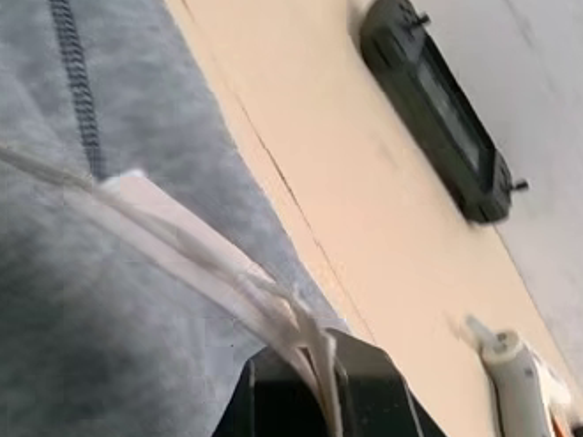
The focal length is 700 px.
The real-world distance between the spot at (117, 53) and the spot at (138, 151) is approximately 3 centimeters.
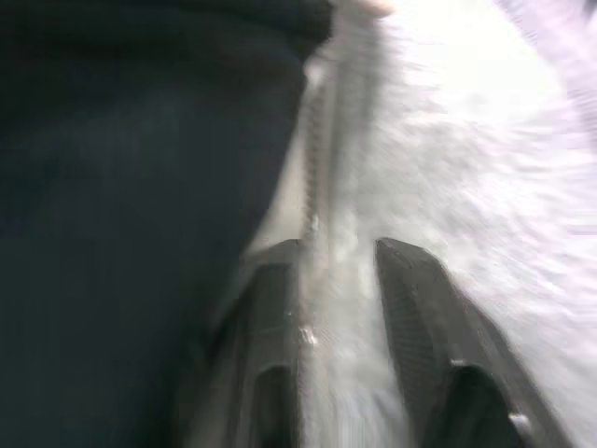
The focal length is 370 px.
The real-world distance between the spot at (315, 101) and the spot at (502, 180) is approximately 6 centimeters.
